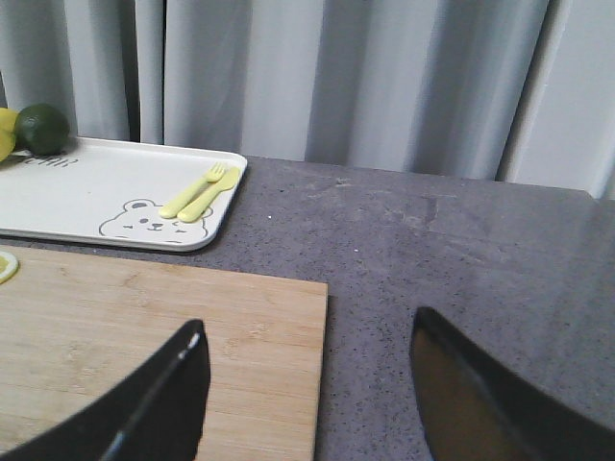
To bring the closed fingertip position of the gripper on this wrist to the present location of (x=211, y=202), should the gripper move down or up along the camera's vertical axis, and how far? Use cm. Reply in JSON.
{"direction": "up", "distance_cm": 5.3}

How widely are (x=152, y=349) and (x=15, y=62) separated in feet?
1.920

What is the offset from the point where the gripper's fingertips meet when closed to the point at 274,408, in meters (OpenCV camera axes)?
(-0.023, 0.091, 0.193)

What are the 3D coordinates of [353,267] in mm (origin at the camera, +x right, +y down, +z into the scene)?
(50, 50, 491)

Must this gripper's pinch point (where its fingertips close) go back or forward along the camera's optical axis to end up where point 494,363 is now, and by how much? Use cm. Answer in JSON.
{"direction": "back", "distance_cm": 3.0}

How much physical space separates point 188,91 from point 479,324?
0.524 m

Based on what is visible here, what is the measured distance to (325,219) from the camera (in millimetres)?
578

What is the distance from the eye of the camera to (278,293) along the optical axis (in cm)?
41.4

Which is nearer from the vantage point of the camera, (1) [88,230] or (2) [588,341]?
(2) [588,341]

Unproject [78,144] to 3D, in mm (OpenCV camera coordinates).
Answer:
(-333, -110, 702)

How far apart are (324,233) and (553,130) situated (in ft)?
1.267

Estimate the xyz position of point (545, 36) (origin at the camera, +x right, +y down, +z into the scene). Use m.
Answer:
(0.330, -0.251, 0.655)

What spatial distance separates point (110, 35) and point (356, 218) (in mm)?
445

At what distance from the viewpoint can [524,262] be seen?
52.4 cm

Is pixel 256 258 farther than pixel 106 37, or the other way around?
pixel 106 37

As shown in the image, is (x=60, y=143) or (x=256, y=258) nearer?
(x=256, y=258)

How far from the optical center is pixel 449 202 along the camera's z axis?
647 mm

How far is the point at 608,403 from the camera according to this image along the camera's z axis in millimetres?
357

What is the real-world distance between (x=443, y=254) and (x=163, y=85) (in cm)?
47.5

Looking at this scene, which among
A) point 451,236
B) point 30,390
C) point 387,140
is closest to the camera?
point 30,390

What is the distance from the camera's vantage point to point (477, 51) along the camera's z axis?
0.684 m

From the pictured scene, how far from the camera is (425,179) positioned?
2.339 ft

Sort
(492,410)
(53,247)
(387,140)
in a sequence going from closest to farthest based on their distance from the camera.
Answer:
1. (492,410)
2. (53,247)
3. (387,140)

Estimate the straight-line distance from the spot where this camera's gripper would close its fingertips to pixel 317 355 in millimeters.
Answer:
248

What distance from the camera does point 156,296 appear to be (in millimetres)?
400

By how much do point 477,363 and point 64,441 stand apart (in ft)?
0.221

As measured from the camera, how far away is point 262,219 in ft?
1.854
